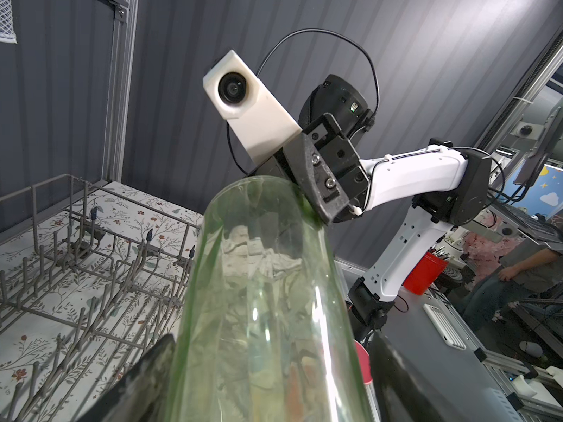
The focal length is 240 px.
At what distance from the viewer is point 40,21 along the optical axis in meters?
0.40

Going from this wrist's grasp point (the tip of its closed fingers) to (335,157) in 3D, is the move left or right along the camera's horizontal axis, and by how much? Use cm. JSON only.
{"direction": "right", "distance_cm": 5.0}

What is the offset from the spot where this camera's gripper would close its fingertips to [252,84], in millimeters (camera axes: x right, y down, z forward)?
(-16, -135, 74)

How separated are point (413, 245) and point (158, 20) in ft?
2.51

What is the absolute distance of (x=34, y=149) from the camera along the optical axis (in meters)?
0.47

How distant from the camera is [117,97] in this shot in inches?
25.28

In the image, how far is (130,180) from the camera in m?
0.77

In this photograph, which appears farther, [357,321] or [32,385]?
[357,321]

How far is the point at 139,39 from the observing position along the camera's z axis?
1.972 feet

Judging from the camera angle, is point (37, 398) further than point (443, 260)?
No

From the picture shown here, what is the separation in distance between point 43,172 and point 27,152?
63 mm

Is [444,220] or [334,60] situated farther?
[334,60]

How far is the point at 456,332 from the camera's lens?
0.78m

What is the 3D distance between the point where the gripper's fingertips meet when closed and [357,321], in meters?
0.52

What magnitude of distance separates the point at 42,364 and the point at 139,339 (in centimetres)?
12.0

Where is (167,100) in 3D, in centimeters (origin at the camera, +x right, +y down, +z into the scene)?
(-32.6, -29.3, 66.2)

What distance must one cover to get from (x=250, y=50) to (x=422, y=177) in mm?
515

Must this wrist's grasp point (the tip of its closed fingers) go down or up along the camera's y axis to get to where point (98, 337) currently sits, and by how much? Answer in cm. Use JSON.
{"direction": "down", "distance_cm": 14.0}

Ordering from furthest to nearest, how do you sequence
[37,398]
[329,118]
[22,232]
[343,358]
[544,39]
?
[544,39] → [22,232] → [37,398] → [329,118] → [343,358]

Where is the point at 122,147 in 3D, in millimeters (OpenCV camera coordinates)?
(-493, -183, 713)

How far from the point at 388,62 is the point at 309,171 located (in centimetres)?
63.1

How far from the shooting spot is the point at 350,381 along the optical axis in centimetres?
7.8

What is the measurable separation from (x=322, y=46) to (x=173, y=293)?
64.8 centimetres

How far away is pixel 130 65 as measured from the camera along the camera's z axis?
24.46 inches

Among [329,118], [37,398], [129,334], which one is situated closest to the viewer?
[329,118]

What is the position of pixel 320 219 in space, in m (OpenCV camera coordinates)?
(0.023, 0.005, 0.144)

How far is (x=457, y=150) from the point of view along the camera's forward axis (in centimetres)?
39.4
